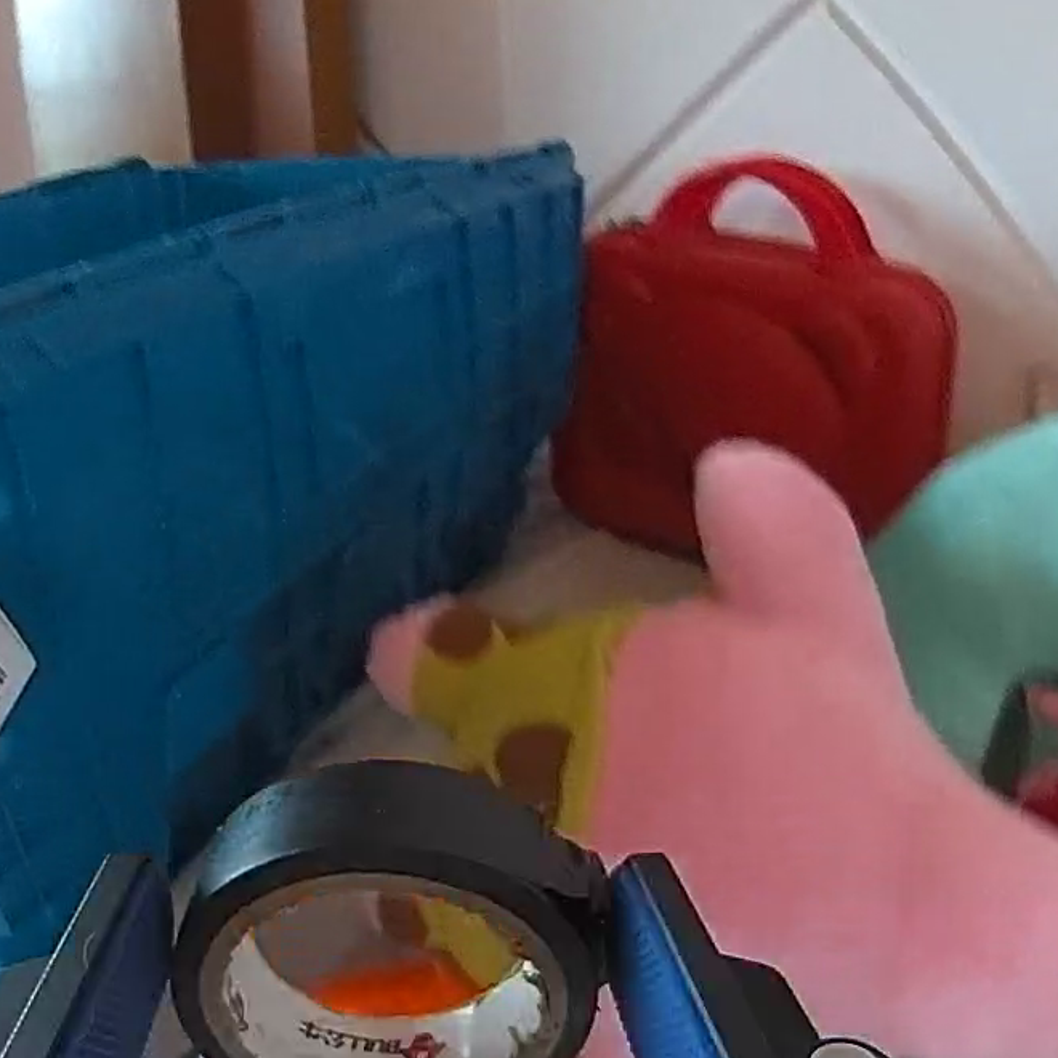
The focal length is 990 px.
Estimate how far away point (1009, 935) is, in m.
0.192
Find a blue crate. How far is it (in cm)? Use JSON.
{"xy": [209, 419], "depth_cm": 34.9}
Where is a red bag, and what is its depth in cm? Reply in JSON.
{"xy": [823, 355], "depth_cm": 57.2}
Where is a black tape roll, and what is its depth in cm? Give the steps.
Position in the image: (430, 832)
Edge pixels: (179, 940), (602, 951)
Size in the image = √((602 − 179)² + (951 − 940)²) = 423 px
Real size ≈ 5.3 cm
Depth = focal length × real size ÷ size in the image = 990 × 5.3 ÷ 423 = 12.4 cm
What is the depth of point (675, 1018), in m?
0.093
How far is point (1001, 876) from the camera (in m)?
0.200
